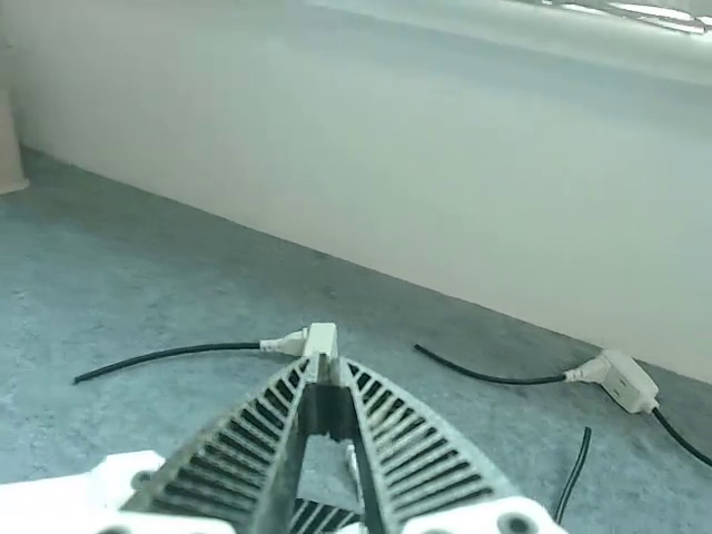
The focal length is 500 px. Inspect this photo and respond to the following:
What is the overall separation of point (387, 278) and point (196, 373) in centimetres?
21.0

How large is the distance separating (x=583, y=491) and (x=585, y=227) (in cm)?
20.7

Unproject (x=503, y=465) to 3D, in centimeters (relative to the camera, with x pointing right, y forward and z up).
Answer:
(9.0, 34.1, -13.4)

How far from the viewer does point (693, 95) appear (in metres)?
0.35

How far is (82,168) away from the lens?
623mm

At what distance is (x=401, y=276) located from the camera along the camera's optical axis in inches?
20.52

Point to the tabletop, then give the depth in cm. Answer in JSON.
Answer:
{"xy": [100, 300], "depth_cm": 42.0}

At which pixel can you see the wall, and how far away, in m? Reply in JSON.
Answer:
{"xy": [367, 156], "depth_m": 0.477}

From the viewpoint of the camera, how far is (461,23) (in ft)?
1.20

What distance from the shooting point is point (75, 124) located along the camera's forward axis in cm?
60.3

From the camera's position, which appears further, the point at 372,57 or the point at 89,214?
the point at 89,214

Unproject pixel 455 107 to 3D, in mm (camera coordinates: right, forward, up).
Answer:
(72, 423, 135)

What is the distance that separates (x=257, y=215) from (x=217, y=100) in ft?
0.41

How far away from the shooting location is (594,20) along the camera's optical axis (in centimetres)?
32.9

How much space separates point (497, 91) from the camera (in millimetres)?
403

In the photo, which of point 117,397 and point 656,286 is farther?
point 656,286

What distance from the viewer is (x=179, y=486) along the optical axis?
3.19 inches

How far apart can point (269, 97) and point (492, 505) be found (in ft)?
1.55

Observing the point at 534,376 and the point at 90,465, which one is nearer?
the point at 90,465
